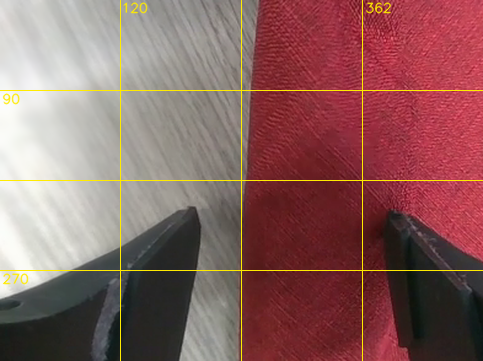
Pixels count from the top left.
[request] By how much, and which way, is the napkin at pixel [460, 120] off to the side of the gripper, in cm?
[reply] Right 6.2 cm
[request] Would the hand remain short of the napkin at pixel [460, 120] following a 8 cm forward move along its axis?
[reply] No
